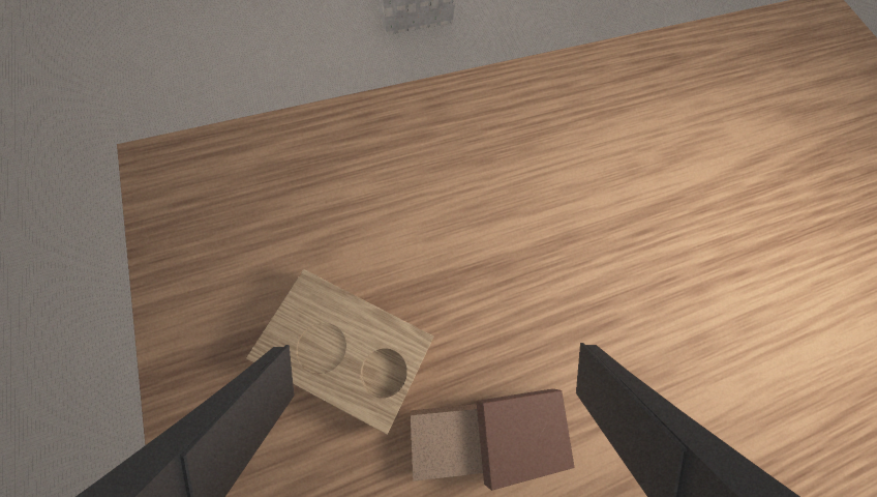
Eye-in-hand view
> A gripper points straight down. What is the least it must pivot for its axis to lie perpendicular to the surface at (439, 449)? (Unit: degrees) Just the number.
0
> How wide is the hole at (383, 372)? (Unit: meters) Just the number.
0.04
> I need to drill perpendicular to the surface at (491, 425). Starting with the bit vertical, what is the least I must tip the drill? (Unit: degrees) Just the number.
15
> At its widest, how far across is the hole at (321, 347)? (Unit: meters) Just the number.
0.05
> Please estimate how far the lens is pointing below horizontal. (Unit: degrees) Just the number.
73
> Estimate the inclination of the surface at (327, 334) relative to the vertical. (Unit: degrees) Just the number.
90
